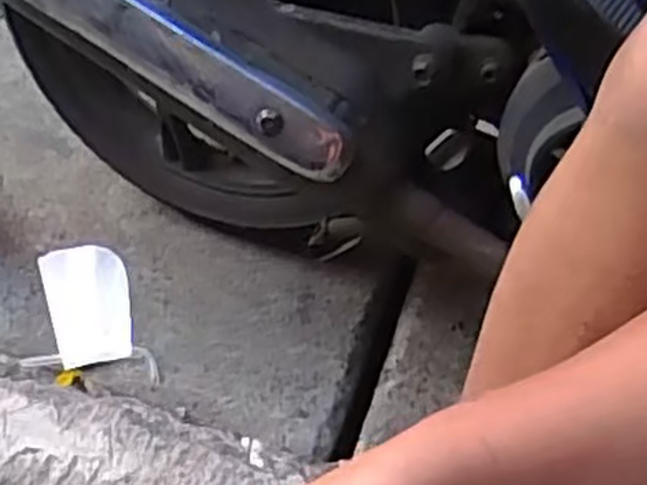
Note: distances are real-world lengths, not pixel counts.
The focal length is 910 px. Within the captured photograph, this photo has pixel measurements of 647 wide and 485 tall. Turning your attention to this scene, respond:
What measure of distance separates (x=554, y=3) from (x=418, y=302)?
0.450 meters

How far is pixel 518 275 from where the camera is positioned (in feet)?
1.561

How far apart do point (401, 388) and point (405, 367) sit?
0.021m

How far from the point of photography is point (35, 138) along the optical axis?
39.58 inches

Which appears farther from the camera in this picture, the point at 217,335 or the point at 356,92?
the point at 217,335

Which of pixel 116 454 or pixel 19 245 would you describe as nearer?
pixel 116 454

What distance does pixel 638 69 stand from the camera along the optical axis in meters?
0.396

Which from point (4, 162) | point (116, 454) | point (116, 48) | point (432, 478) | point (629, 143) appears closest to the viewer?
point (432, 478)

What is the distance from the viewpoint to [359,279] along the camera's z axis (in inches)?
35.16

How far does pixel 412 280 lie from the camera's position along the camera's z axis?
2.964 ft

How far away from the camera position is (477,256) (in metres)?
0.703

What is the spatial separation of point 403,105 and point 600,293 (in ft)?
0.805

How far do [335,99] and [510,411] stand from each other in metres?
0.338

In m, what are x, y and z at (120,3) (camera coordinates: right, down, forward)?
(-0.139, -0.163, 0.604)

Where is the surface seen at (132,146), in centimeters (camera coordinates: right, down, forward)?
(-19.3, -9.7, 90.0)

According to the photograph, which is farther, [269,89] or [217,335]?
[217,335]

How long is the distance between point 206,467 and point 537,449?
0.402 metres

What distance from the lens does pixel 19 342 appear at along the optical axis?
0.844 meters

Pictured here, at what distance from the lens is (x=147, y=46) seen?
618 millimetres

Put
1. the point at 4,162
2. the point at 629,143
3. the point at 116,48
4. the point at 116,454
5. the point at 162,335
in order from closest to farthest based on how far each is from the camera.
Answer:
the point at 629,143
the point at 116,48
the point at 116,454
the point at 162,335
the point at 4,162

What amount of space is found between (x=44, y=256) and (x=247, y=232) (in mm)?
209

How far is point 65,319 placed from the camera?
0.861 meters

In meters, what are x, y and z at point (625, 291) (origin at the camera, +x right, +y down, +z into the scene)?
(0.138, 0.022, 0.434)
